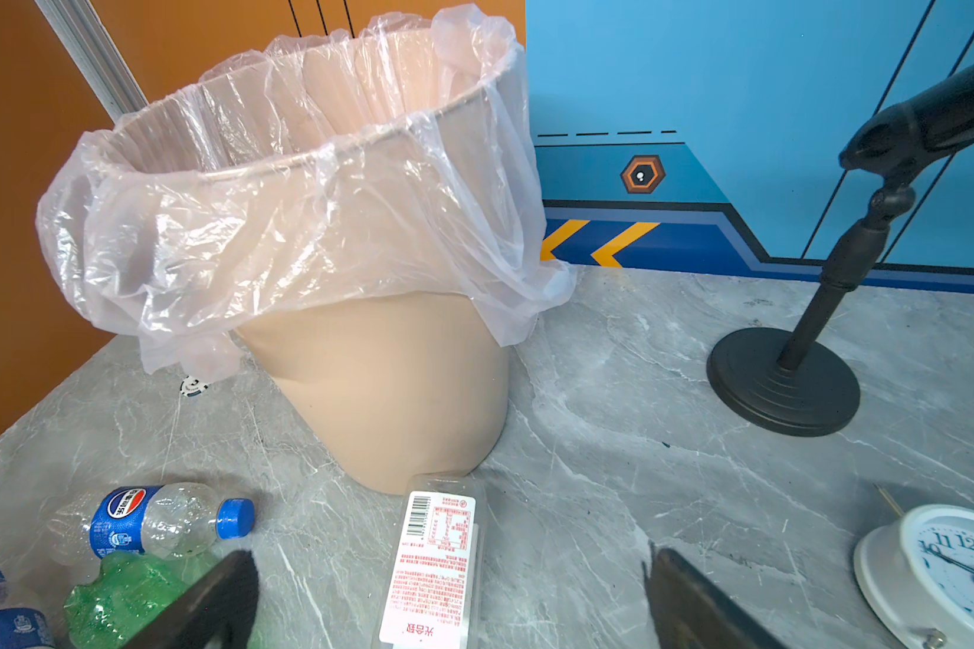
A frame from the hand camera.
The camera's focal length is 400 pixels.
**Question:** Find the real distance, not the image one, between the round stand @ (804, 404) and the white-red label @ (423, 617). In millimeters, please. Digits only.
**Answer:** 355

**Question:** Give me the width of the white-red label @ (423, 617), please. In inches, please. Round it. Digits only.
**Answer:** 2

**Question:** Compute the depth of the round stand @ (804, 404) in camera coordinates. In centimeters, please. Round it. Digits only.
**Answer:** 34

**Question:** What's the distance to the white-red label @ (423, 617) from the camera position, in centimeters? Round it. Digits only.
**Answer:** 25

